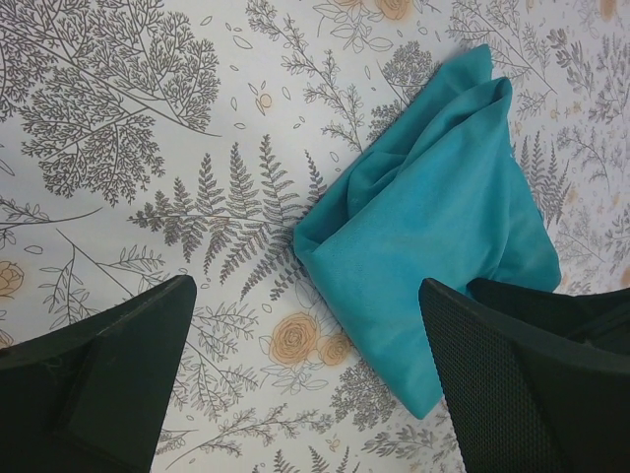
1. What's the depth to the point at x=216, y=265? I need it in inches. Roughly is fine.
Approximately 9 in.
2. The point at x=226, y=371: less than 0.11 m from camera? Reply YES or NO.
NO.
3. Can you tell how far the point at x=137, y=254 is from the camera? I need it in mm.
Approximately 204 mm.
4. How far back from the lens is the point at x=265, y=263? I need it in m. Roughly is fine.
Approximately 0.25 m.
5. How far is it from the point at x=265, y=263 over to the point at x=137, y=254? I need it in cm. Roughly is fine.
Approximately 8 cm.
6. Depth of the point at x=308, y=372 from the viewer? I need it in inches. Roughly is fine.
Approximately 11 in.
